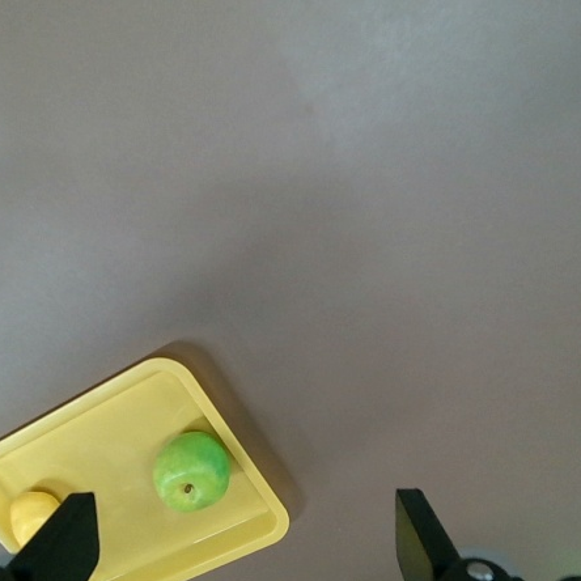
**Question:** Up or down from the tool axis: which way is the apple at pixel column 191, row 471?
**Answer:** Down

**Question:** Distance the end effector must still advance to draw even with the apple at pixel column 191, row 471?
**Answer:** Approximately 33.5 cm

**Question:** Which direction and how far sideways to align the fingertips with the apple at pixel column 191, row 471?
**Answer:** 7.6 cm left

